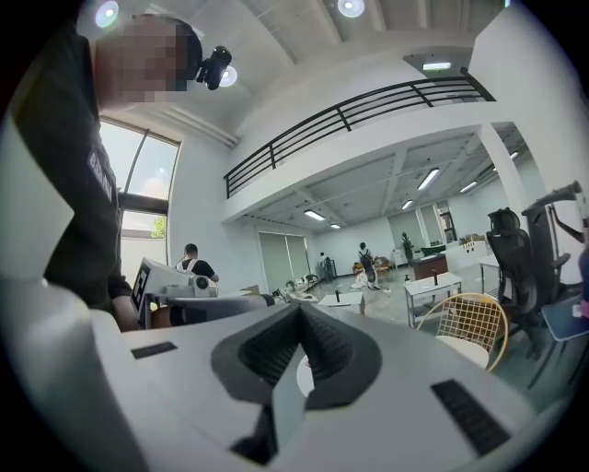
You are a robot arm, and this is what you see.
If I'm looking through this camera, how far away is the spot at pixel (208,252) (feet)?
It's about 8.8 feet away.
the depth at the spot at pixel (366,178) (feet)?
Somewhere near 9.4 feet.
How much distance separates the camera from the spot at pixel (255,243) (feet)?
I'd say 13.1 feet.
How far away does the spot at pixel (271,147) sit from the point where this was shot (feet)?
8.8 feet, roughly.
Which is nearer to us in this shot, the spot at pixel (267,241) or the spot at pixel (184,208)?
The spot at pixel (184,208) sits closer.
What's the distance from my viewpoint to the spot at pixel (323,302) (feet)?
Roughly 6.4 feet.
